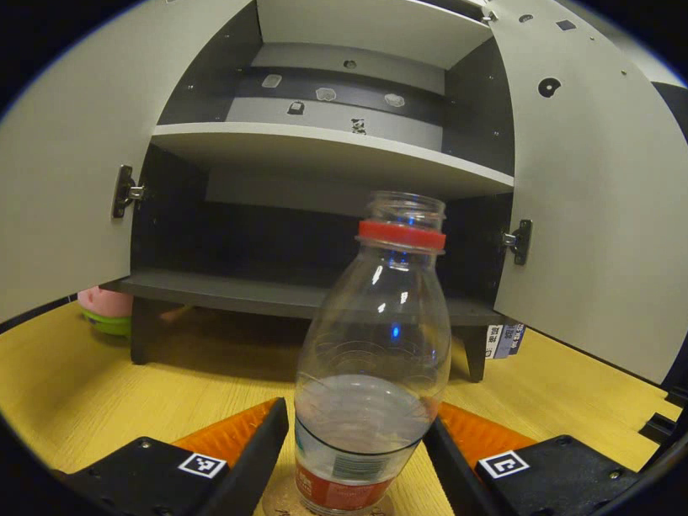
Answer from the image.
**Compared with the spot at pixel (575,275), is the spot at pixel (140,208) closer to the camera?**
no

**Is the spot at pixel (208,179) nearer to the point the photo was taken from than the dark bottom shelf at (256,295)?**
no

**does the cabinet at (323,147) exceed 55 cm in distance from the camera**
no

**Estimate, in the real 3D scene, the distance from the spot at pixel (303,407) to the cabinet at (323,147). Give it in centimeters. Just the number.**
29.0

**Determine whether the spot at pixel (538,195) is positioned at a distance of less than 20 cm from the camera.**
no

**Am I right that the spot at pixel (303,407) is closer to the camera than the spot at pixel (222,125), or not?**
yes

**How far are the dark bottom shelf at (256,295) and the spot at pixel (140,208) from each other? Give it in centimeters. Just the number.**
19.1

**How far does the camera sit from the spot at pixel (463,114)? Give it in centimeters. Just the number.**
45.0

